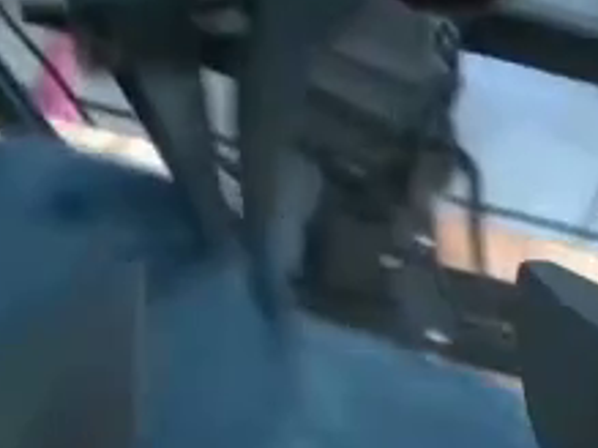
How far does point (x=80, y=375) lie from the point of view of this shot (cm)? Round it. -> Around 8 cm.
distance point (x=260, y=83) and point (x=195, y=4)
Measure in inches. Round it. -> Around 1 in.
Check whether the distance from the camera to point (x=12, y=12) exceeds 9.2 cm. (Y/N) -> Y.
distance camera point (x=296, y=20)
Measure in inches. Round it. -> Around 8 in.
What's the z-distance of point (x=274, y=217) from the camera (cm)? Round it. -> Around 21 cm.
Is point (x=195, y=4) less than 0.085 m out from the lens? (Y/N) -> N.
